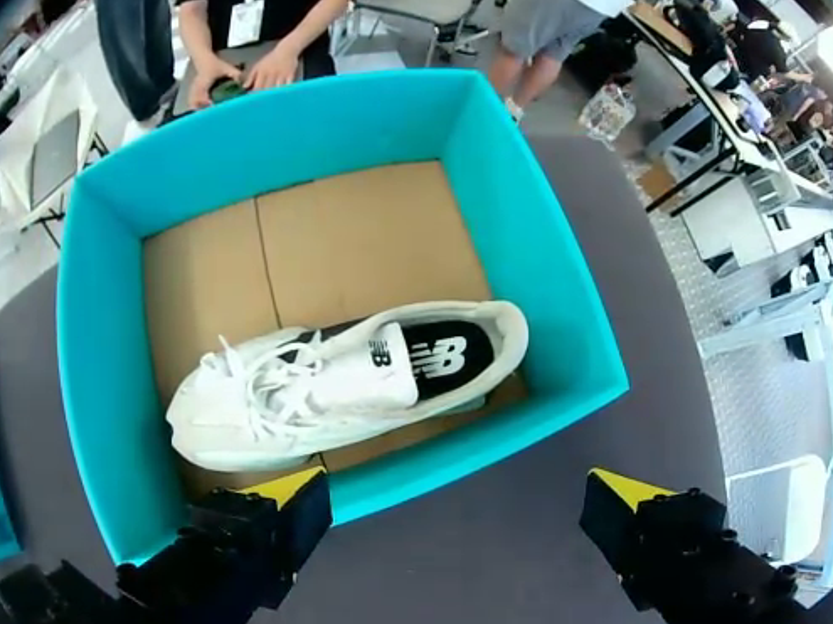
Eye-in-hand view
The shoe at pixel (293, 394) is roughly 2.9 in across.
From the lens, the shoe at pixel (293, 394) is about 8.1 in away.
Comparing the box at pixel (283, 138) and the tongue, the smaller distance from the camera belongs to the tongue.
